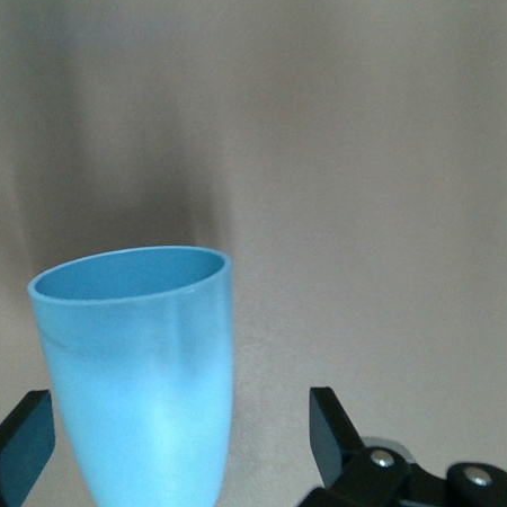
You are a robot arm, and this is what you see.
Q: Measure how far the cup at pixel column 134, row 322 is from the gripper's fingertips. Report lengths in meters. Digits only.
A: 0.045
